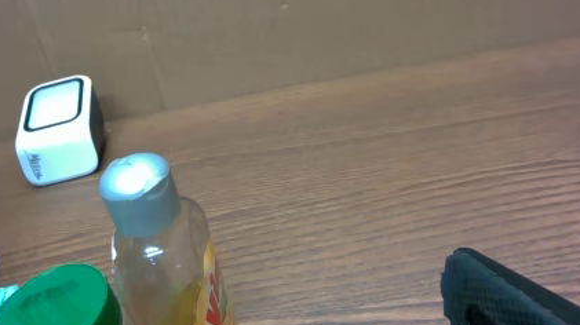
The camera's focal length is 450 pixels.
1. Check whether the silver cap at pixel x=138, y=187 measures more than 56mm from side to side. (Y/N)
N
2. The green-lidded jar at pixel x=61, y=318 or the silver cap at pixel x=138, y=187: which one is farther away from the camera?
The green-lidded jar is farther.
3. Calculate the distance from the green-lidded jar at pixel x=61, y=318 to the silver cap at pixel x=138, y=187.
Close to 10.6cm.
